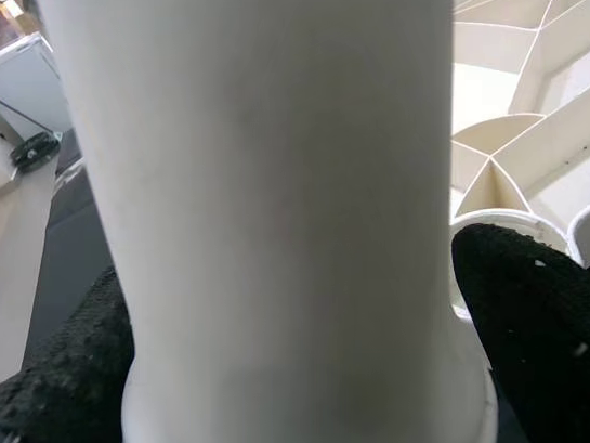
The estimated depth of the leg at x=270, y=196 from the camera is 2.0 in.
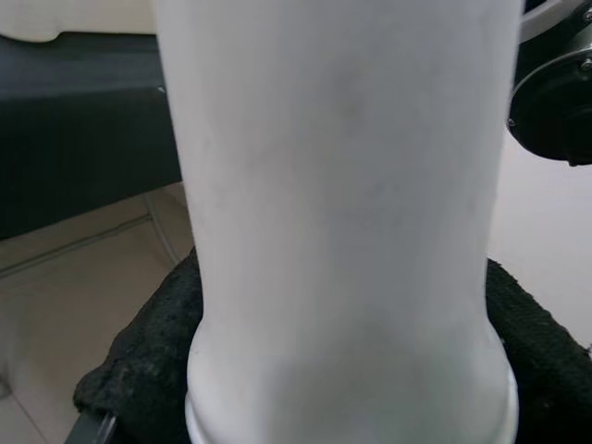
The estimated depth of the tube at x=342, y=185 from the camera is 2.1 in.
